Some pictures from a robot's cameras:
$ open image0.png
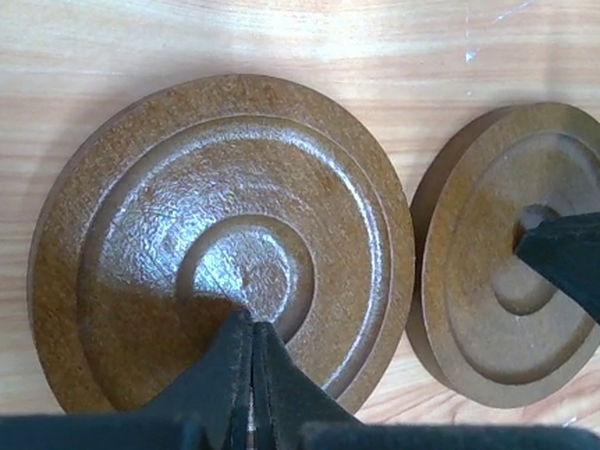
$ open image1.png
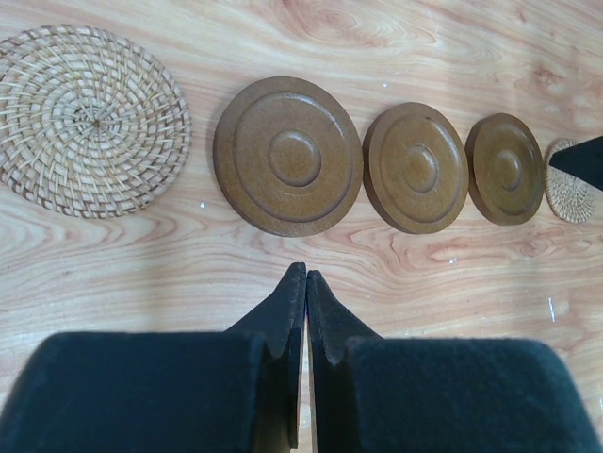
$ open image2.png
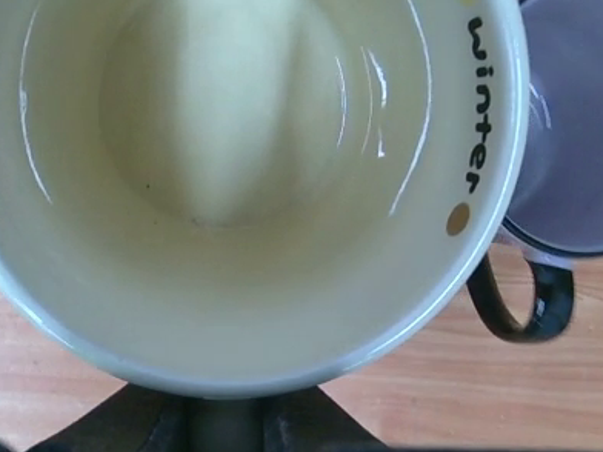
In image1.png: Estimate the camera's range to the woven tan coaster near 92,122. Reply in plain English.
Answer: The estimated depth of the woven tan coaster near 92,122 from the camera is 20.2 centimeters.
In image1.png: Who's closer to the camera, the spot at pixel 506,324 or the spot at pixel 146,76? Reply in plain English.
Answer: Of the spot at pixel 506,324 and the spot at pixel 146,76, the camera is closer to the spot at pixel 146,76.
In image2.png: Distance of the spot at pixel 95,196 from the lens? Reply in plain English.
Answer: The spot at pixel 95,196 is at a depth of 11.8 centimeters.
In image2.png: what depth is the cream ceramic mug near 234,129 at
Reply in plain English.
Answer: Measured from the camera, the cream ceramic mug near 234,129 is 14.3 centimeters away.
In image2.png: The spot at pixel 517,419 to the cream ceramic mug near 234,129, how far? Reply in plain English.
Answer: The estimated distance from the cream ceramic mug near 234,129 to the spot at pixel 517,419 is 23.4 centimeters.
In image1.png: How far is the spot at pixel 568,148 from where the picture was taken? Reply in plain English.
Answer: In camera coordinates, the spot at pixel 568,148 has a depth of 31.3 centimeters.
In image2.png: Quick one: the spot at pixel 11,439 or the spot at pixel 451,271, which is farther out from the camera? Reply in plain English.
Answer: Comparing how far the spot at pixel 451,271 and the spot at pixel 11,439 are from the camera, the farther is the spot at pixel 11,439.
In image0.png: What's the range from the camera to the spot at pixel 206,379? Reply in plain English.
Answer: The range from the camera to the spot at pixel 206,379 is 9.5 centimeters.
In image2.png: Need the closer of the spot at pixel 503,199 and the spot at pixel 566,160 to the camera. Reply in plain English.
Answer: Of the spot at pixel 503,199 and the spot at pixel 566,160, nearest the camera position is the spot at pixel 503,199.
